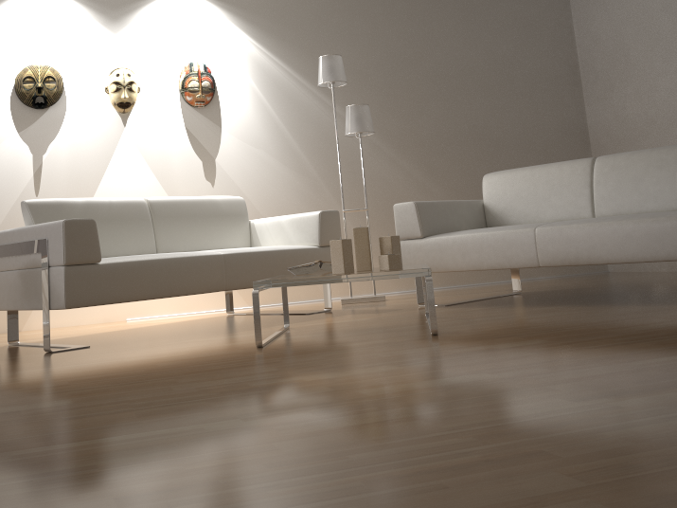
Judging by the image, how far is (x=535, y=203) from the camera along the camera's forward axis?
478cm

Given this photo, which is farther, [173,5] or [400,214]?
[173,5]

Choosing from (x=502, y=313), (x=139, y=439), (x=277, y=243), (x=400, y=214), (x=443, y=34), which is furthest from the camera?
(x=443, y=34)

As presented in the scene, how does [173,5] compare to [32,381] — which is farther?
[173,5]

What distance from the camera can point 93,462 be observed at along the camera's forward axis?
1591 mm

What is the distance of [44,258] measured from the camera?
378 centimetres

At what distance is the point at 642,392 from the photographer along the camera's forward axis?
1.85 m

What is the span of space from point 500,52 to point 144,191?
3.11 meters

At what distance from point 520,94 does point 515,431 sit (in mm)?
5526

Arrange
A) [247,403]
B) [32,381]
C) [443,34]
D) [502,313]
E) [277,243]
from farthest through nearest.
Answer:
[443,34] → [277,243] → [502,313] → [32,381] → [247,403]

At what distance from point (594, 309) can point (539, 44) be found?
11.9 ft

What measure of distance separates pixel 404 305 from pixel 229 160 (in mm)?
1749

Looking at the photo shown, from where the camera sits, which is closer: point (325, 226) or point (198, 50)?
point (325, 226)

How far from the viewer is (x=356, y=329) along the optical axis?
3754mm

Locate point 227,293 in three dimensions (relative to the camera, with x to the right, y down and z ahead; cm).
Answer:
(-71, 25, 543)

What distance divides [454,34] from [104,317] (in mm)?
3434

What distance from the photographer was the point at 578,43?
6.93 m

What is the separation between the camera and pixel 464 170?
6534 millimetres

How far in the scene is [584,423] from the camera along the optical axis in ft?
5.28

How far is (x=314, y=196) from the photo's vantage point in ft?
20.0

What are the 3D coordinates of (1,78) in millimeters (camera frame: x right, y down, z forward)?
(-2251, -1153, 5337)

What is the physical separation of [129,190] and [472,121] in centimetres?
274

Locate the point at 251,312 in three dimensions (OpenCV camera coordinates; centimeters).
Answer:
(-56, 37, 547)
